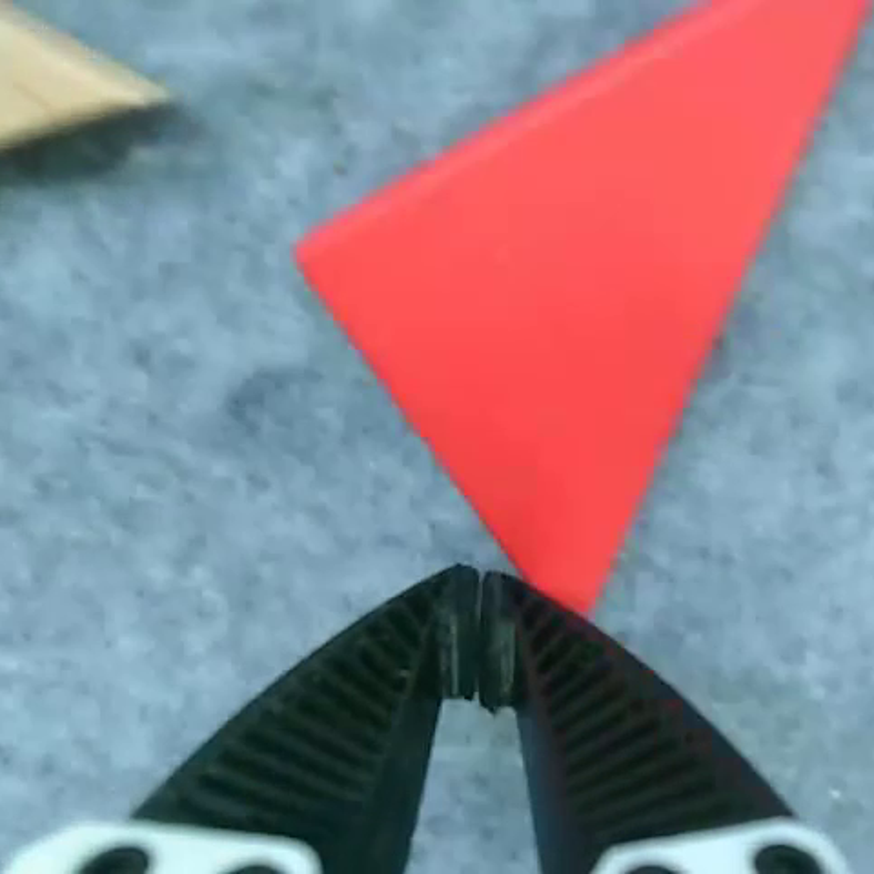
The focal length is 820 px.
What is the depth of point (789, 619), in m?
0.13
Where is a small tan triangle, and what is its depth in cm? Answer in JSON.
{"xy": [11, 81], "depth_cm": 8.0}
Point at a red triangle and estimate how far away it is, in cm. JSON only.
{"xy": [534, 290], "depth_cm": 9.3}
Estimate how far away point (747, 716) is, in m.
0.14
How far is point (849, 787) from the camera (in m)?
0.14
